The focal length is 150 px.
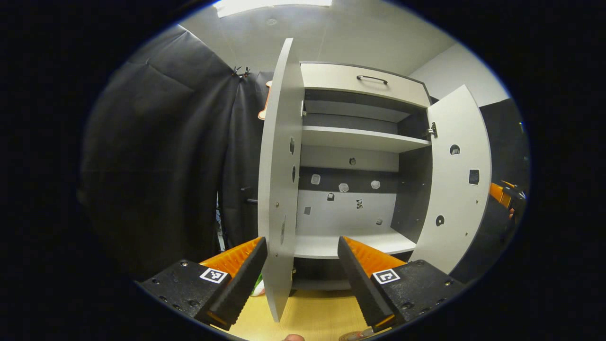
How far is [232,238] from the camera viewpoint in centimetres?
77.4

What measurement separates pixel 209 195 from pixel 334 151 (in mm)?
652

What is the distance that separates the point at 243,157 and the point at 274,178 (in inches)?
26.83

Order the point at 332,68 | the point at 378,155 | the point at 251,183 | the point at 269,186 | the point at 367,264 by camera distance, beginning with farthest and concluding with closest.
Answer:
the point at 251,183 > the point at 378,155 > the point at 332,68 > the point at 269,186 > the point at 367,264

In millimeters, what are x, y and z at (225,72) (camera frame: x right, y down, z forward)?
(-450, -661, 612)

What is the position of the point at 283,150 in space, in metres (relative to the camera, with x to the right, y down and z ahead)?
(-0.027, -0.036, 0.217)

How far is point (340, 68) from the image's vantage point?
16.22 inches

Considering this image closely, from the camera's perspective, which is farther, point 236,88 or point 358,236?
point 236,88

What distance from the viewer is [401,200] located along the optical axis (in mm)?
589

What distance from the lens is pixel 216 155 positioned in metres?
0.679

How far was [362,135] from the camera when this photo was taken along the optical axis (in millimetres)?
449

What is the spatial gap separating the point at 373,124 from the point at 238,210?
0.878 meters

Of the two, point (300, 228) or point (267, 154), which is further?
point (300, 228)

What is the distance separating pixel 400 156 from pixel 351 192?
1.093 ft

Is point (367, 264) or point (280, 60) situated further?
point (280, 60)

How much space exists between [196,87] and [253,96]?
1.389ft

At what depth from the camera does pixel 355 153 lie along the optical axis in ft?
2.214

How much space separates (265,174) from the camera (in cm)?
16.4

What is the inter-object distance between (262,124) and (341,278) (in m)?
0.955

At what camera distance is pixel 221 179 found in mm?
755

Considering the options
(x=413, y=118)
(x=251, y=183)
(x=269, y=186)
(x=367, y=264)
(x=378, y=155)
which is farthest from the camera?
(x=251, y=183)

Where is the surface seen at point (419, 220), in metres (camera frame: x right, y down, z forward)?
(0.438, 0.204, 0.417)

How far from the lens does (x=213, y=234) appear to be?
649 mm
